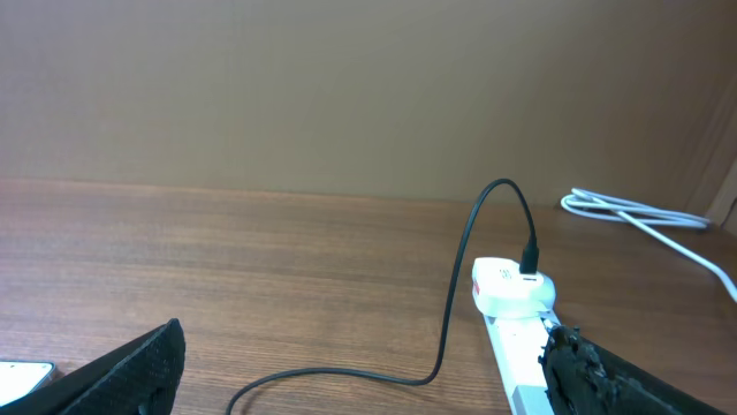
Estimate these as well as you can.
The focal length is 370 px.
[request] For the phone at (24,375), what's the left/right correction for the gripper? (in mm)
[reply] Left: 266 millimetres.
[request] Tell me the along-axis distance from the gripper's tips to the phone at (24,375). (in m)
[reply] Approximately 0.135 metres.
